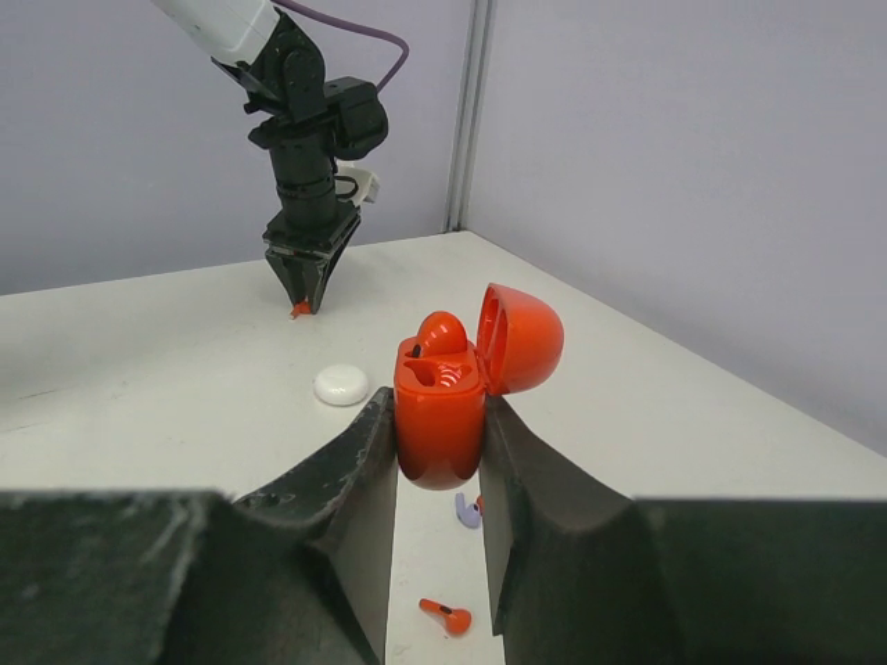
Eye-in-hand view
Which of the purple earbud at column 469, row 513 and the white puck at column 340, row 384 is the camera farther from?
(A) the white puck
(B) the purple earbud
(A)
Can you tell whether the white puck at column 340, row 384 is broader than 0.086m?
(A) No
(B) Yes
(A)
